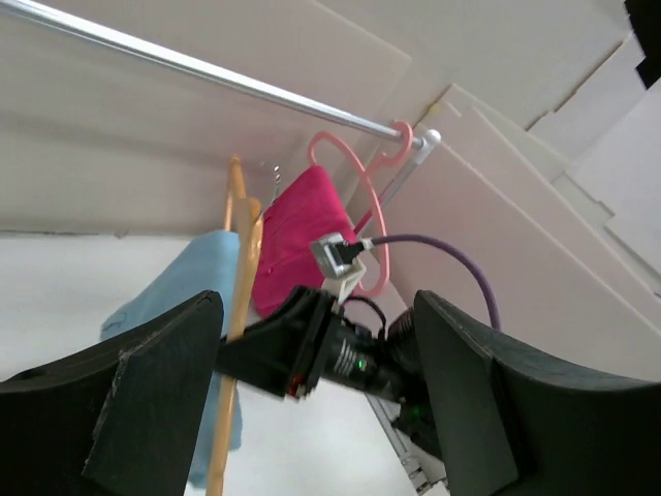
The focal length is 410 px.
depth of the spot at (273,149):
34.1 inches
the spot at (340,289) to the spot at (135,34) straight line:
18.7 inches
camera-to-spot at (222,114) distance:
28.9 inches
